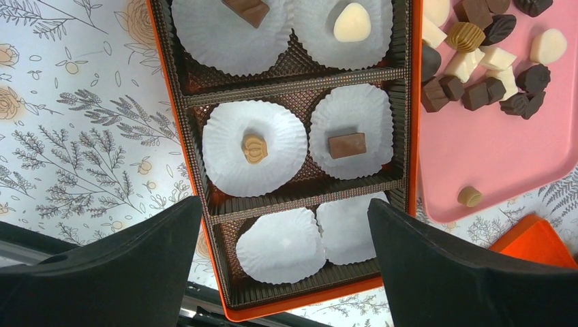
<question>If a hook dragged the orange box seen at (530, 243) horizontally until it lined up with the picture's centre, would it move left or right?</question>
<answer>left</answer>
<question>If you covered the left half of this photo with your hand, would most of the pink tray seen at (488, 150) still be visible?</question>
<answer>yes</answer>
